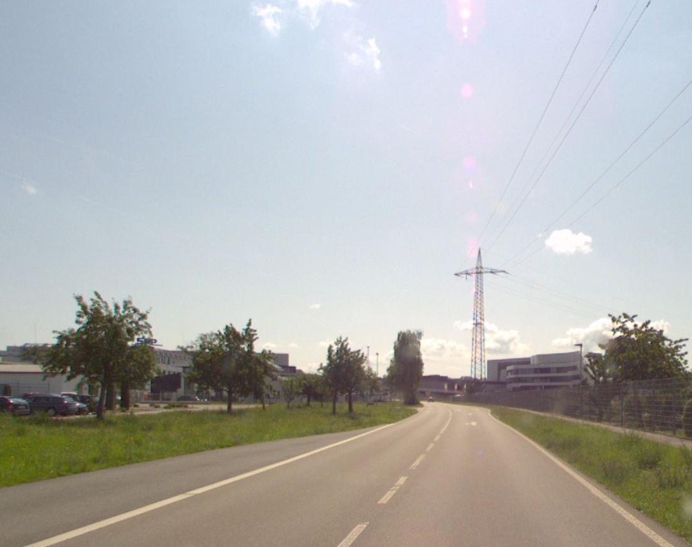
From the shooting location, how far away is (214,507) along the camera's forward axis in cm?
908

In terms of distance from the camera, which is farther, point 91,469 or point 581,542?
point 91,469

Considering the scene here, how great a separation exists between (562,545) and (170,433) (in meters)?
20.3

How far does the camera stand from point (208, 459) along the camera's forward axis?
1704 centimetres

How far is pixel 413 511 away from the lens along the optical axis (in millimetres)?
7892

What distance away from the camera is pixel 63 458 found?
1502 centimetres

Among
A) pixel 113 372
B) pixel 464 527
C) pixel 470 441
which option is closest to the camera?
pixel 464 527

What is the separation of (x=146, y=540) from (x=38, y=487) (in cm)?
633

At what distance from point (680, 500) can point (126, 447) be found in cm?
1447

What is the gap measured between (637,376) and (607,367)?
5.49 ft

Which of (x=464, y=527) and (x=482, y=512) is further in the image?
(x=482, y=512)

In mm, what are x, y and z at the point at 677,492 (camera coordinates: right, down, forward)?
(4757, 3038, 7761)

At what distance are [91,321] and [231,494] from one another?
19.7 m

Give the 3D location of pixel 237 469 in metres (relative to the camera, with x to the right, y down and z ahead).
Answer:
(-2.38, 4.37, 14.11)

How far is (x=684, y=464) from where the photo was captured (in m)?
10.4

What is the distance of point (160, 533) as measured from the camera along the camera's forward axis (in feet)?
24.0

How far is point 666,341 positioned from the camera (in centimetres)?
3398

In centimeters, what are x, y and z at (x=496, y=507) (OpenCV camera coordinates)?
(205, 315, 791)

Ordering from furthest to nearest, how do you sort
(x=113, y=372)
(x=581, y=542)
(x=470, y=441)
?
(x=113, y=372)
(x=470, y=441)
(x=581, y=542)

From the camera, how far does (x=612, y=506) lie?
740 cm

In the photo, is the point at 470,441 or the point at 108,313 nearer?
the point at 470,441

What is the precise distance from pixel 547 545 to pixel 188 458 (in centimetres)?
1339

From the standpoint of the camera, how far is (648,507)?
705cm
